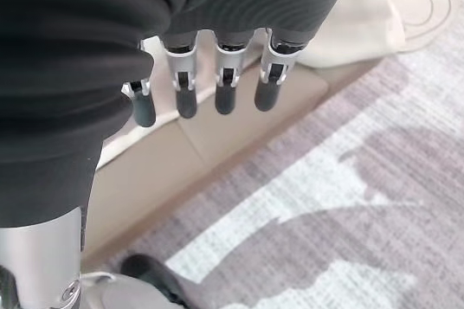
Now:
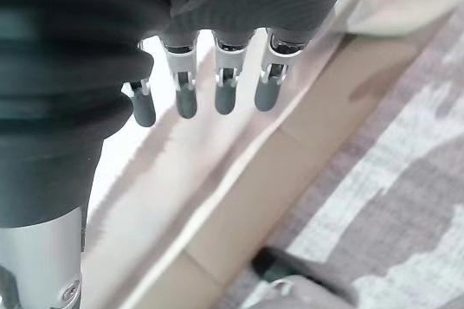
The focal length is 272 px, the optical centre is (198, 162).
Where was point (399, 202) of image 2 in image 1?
[285, 236]
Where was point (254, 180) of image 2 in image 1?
[138, 168]
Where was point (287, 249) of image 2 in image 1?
[166, 262]
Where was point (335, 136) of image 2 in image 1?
[235, 146]
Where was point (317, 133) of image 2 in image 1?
[218, 138]
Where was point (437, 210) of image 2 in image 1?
[316, 251]
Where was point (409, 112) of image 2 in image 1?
[316, 153]
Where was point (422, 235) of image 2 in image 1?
[296, 274]
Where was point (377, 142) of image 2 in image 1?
[281, 174]
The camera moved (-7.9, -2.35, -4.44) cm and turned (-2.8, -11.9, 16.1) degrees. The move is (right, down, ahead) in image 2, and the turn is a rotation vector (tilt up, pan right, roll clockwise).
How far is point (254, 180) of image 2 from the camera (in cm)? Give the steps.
Same point in image 1: (138, 168)
Lens distortion: small
Without the rotation = (138, 168) rotated by (2.8, 11.9, -16.1) degrees = (197, 163)
Shift in x = 197 - 254 = -57 px
Pixels from centre = 197 - 198 = -1 px
Depth = (focal length * move right - pixels from centre * move ahead) / shift = (272 * (-7.9) - (-1) * (-4.44)) / (-57) = (-2148.8 - 4.44) / (-57) = -2153.24 / (-57) = 37.8 cm
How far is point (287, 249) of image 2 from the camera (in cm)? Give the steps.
Same point in image 1: (166, 262)
Lens distortion: small
Without the rotation = (166, 262) rotated by (2.8, 11.9, -16.1) degrees = (249, 245)
Shift in x = 249 - 287 = -38 px
Pixels from centre = 249 - 198 = 51 px
Depth = (focal length * move right - pixels from centre * move ahead) / shift = (272 * (-7.9) - 51 * (-4.44)) / (-38) = (-2148.8 - (-226.44)) / (-38) = -1922.36 / (-38) = 50.6 cm
